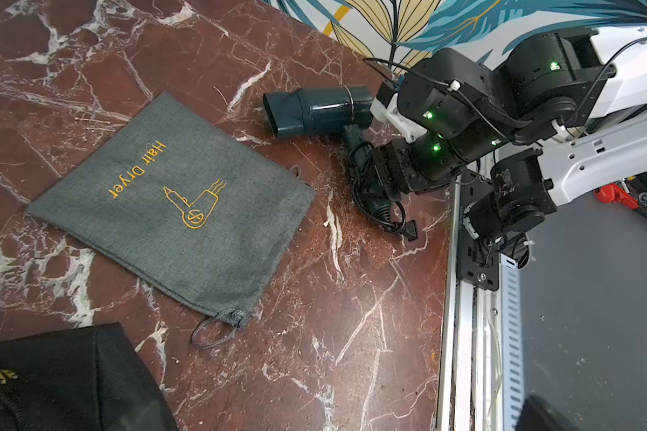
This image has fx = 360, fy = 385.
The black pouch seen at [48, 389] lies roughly 26.4 centimeters from the fingertips.
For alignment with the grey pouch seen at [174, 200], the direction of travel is left.
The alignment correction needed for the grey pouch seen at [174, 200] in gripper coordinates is 20.1 centimeters left and 10.4 centimeters down.
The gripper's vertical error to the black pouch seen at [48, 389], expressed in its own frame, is 13.1 centimeters down.
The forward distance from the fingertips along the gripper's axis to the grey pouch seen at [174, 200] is 33.4 centimeters.
